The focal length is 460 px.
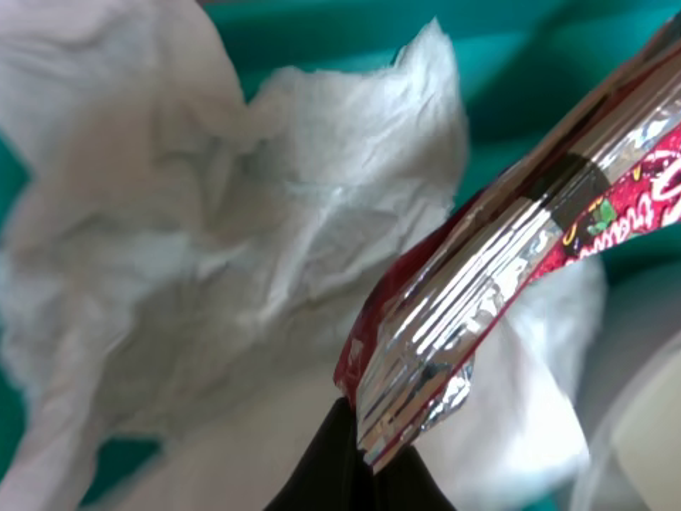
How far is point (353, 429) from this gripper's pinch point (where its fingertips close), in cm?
1.8

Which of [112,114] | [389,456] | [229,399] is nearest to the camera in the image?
[389,456]

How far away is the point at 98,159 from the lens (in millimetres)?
120

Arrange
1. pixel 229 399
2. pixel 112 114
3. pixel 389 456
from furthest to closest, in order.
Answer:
pixel 229 399 > pixel 112 114 > pixel 389 456

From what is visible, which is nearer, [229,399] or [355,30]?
[355,30]

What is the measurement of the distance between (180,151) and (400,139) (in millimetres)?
59

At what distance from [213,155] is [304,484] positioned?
0.297 ft

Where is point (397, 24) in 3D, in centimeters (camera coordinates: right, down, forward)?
(1.5, -6.1, 12.0)

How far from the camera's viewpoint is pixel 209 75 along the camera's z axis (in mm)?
115

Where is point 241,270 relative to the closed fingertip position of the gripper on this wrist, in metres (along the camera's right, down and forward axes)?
(-0.032, -0.030, 0.039)

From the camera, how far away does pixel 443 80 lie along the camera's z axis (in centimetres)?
12.4

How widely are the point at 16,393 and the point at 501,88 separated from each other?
16.9cm

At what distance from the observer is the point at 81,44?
4.20 inches

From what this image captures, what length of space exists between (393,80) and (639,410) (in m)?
0.130

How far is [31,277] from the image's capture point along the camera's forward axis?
12.7cm

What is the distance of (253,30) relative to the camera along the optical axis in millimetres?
117

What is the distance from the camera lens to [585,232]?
77 mm

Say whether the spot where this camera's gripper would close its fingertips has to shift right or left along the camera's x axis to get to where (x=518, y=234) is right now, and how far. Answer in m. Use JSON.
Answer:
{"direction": "right", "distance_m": 0.025}

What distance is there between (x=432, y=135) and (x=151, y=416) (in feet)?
0.380

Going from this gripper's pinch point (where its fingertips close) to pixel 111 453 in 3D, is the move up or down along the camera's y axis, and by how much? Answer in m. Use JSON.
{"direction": "down", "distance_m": 0.026}

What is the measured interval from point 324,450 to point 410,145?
0.281 ft

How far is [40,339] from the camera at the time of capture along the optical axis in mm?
131

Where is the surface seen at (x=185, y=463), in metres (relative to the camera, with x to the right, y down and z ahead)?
(-0.047, 0.063, 0.142)

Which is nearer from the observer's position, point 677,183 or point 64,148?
point 677,183

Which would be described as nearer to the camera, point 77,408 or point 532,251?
point 532,251

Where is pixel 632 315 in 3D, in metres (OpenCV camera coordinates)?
(0.093, 0.019, 0.141)

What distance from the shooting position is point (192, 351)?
13.9 centimetres
